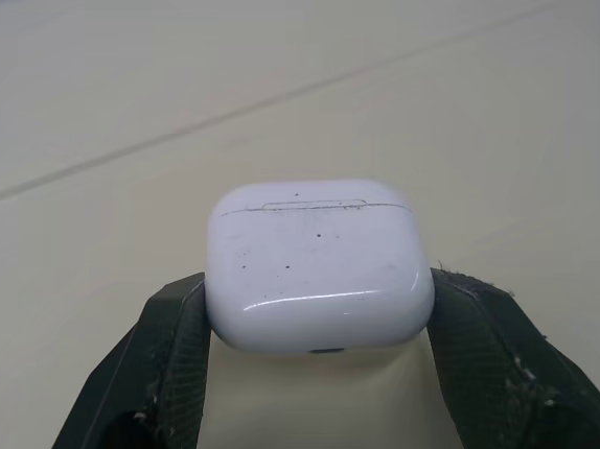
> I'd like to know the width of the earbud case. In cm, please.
I'd estimate 4.7 cm.
